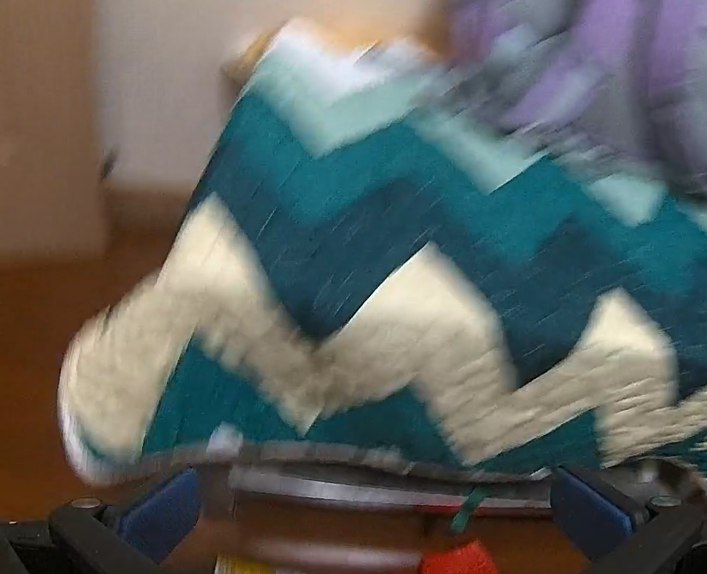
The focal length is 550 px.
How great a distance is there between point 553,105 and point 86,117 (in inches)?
22.73

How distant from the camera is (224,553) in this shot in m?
0.522

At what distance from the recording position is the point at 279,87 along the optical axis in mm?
476

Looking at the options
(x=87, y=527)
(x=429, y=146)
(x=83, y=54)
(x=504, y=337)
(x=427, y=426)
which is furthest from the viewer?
(x=83, y=54)

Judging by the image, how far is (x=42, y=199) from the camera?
0.711 meters

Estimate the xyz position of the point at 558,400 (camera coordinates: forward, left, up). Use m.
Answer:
(0.349, -0.140, -0.076)

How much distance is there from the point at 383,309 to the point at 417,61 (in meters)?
0.374

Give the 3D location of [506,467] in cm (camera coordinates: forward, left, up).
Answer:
(41.4, -12.4, -14.5)

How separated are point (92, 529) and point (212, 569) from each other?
0.507m

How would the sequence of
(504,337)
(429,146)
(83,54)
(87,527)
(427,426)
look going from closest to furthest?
(87,527) → (504,337) → (427,426) → (429,146) → (83,54)

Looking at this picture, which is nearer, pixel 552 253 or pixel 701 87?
pixel 552 253

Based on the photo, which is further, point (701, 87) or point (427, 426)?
point (701, 87)

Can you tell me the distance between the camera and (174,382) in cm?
32.9

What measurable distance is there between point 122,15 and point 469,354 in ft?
2.111

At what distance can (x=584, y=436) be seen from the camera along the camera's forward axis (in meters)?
0.377

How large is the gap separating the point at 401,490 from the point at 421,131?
1.099 feet

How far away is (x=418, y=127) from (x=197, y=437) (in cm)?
31.5

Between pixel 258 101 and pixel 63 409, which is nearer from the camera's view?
pixel 63 409

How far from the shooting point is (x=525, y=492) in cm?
51.7

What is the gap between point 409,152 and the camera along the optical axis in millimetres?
434

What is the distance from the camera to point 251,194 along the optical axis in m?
0.353

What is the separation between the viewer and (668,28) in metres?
0.433

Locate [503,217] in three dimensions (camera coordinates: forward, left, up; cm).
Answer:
(39.4, -11.0, 5.3)
